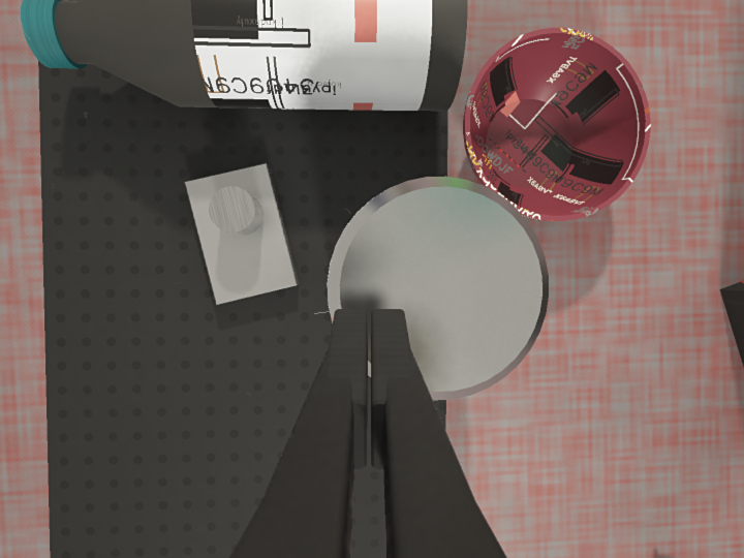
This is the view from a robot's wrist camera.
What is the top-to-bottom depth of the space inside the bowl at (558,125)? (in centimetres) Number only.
3.4
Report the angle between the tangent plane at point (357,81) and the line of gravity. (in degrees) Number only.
33
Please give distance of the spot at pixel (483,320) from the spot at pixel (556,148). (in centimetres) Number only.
15.3
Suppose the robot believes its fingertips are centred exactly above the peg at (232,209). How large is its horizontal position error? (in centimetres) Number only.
7.3
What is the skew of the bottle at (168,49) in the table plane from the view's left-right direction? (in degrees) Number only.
0
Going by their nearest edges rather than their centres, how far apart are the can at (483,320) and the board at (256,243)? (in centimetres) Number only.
1.9
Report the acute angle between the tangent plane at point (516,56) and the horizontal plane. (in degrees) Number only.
69
